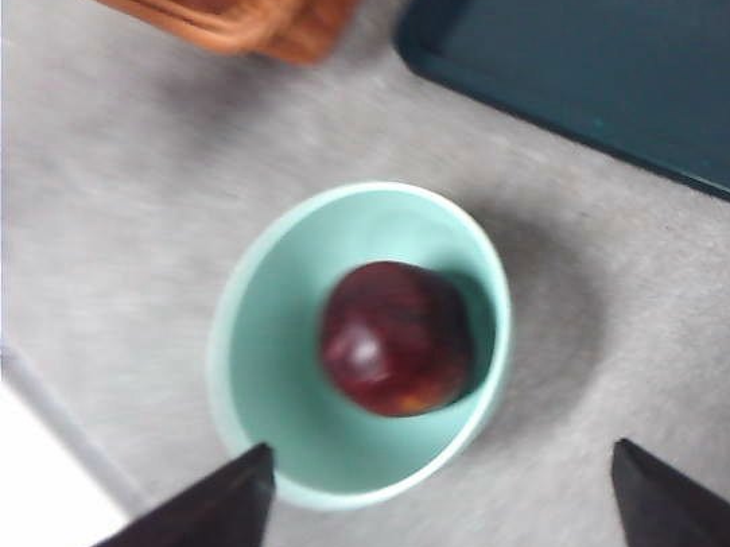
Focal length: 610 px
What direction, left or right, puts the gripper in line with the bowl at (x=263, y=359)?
left

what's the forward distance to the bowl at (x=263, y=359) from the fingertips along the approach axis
12.5 cm

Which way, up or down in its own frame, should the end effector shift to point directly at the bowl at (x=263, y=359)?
down

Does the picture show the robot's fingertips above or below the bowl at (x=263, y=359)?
below

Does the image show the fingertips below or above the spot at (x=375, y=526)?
above

